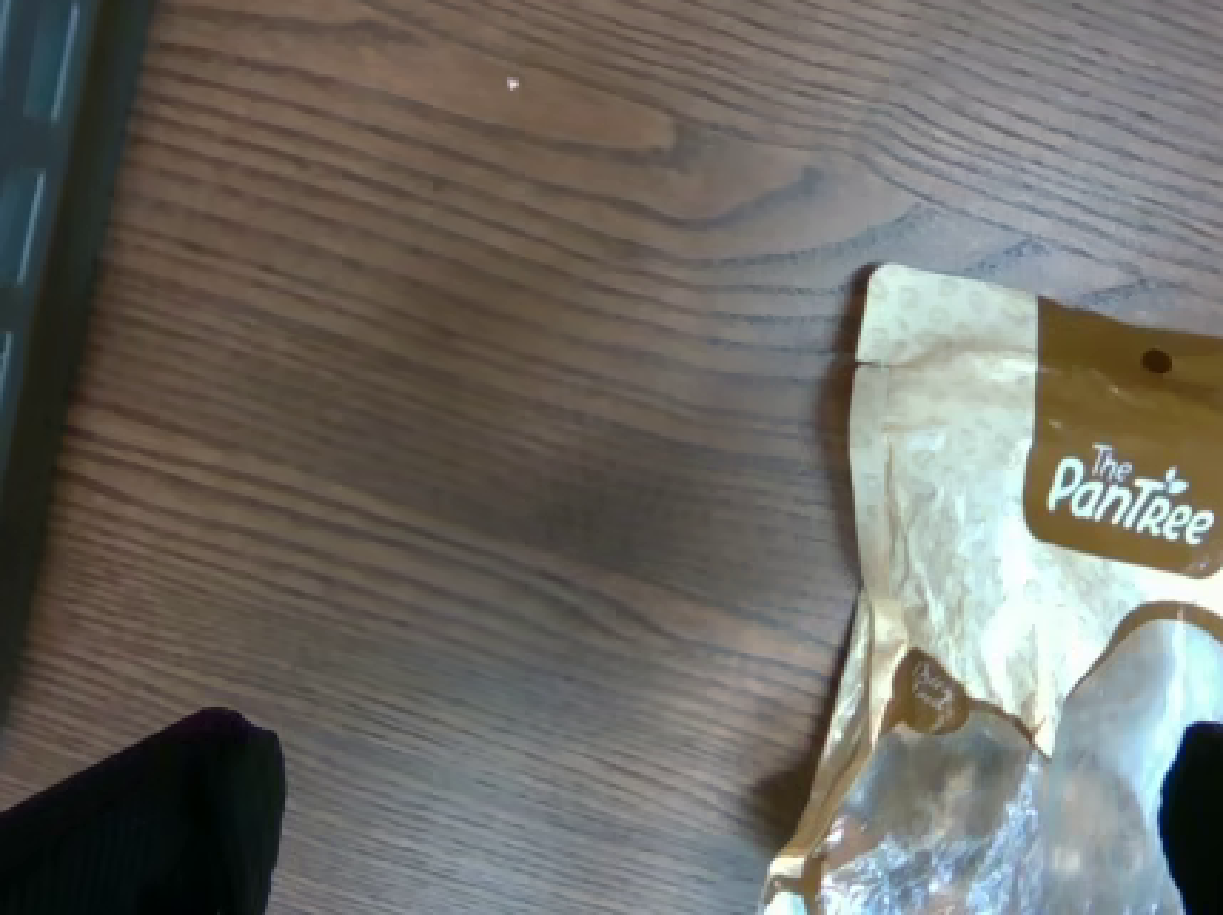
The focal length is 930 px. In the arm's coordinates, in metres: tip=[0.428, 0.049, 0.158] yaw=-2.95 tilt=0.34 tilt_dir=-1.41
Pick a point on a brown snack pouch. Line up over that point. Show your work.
Brown snack pouch: pixel (1127, 477)
Where the gripper would land: (700, 492)
Error right in the image ≈ 0.105 m
Error up in the image ≈ 0.010 m
Image right, in the arm's axes = (cos(yaw), sin(yaw)) = (cos(-2.95), sin(-2.95)) = (-0.982, -0.190)
Image up, in the arm's axes = (-sin(yaw), cos(yaw)) = (0.190, -0.982)
Move = error right * image right + error up * image up = 0.105 * (-0.982, -0.190) + 0.010 * (0.190, -0.982) = (-0.101, -0.030) m
Target = tip + move = (0.428, 0.049) + (-0.101, -0.030) = (0.327, 0.019) m
Length of the move = sqrt((-0.101)^2 + (-0.030)^2) = 0.105 m
Lined up to begin with (within 0.02 m)? 0.105 >= 0.02, so no
